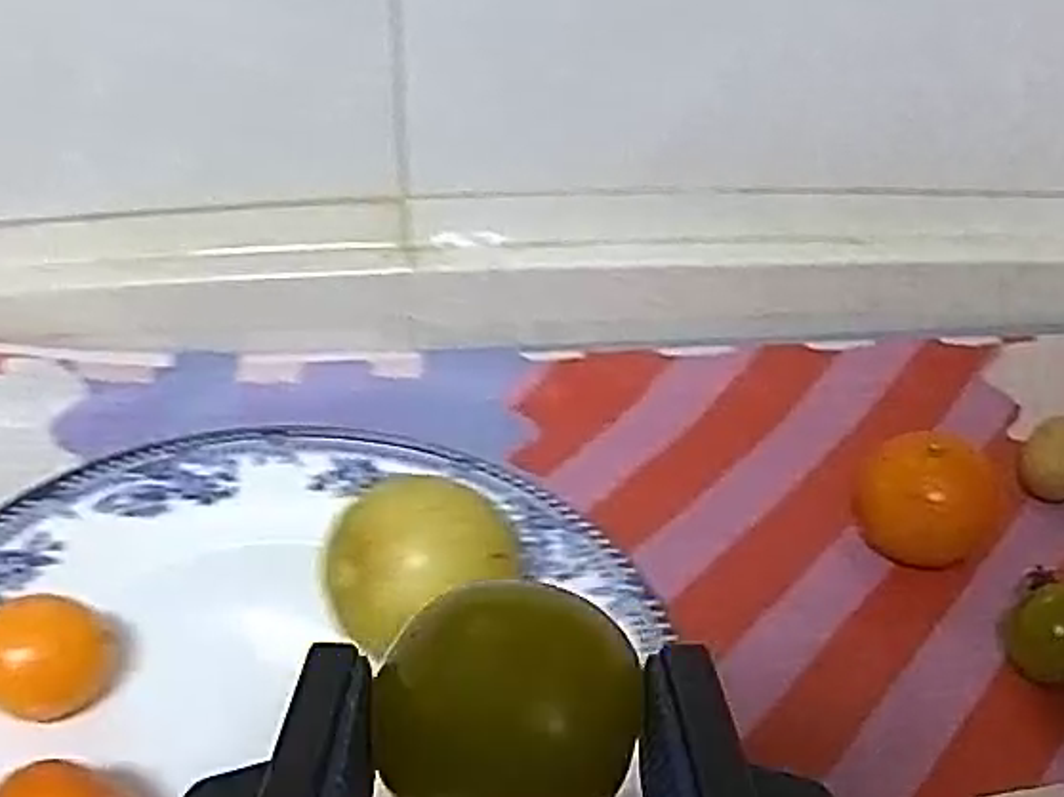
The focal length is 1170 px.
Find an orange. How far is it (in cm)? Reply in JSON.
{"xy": [925, 492], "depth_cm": 31.8}
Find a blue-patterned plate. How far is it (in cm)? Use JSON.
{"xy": [195, 544], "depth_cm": 33.3}
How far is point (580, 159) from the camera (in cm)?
38.6
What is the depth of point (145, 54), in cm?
35.3
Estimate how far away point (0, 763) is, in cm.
26.6
